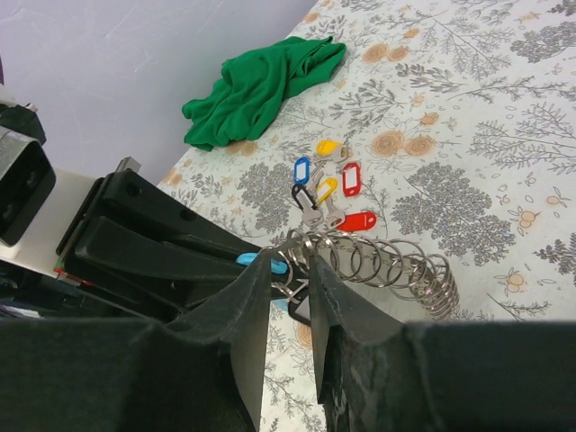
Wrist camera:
Prompt: Pixel column 85, row 88 or pixel column 545, row 174: which one is nearer the camera?
Response: Closer: pixel column 545, row 174

Prompt: Depth to pixel column 561, row 34, please.
Response: Looks like 14.7 inches.

Prompt: What distance is pixel column 91, row 67 from the camera at?
Response: Looks like 22.7 inches.

Prompt: Can you tell how far pixel column 124, row 169 is from the camera?
Response: About 8.0 inches.

Prompt: Need depth of pixel column 244, row 146 from the camera.
Response: I'd say 23.3 inches.

Prompt: At what distance from the camera does pixel column 165, row 37 appear?
Response: That's 24.2 inches.

Prompt: How far apart are pixel column 91, row 67 and pixel column 85, row 88 in real space, point to point?
Response: roughly 1.4 inches

